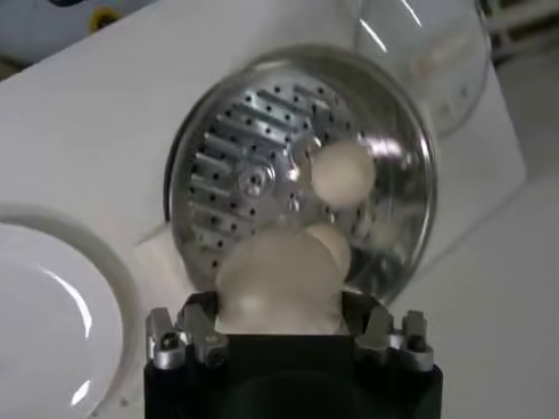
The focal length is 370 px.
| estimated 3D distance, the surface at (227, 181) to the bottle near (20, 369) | not in frame |
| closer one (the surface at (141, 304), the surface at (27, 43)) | the surface at (141, 304) |
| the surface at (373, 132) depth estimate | 47 cm |
